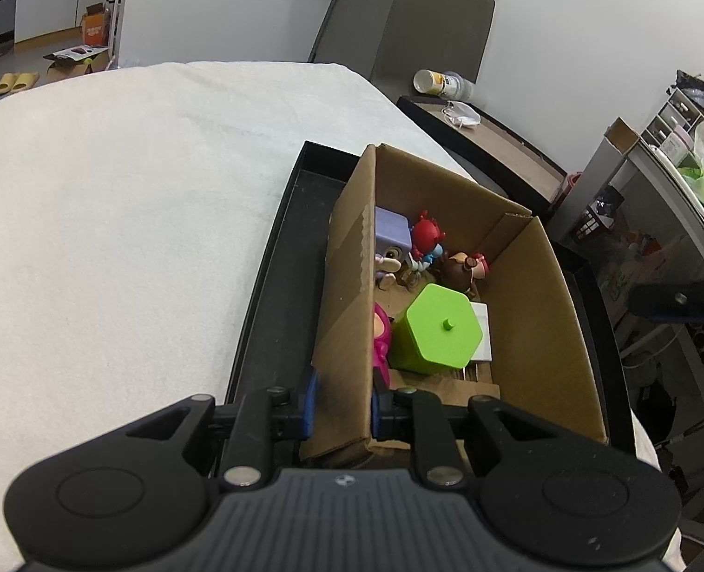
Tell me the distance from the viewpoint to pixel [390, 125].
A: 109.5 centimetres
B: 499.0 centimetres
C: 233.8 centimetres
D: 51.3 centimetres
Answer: D: 51.3 centimetres
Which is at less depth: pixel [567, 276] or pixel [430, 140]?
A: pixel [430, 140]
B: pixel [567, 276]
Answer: B: pixel [567, 276]
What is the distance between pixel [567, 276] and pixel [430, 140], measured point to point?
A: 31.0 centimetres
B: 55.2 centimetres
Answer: A: 31.0 centimetres
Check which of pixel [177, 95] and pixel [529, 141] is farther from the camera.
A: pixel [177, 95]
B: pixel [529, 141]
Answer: B: pixel [529, 141]
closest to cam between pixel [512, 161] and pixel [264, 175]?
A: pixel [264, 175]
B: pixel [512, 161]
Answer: A: pixel [264, 175]
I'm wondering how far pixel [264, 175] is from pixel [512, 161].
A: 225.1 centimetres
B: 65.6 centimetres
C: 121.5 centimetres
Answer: B: 65.6 centimetres
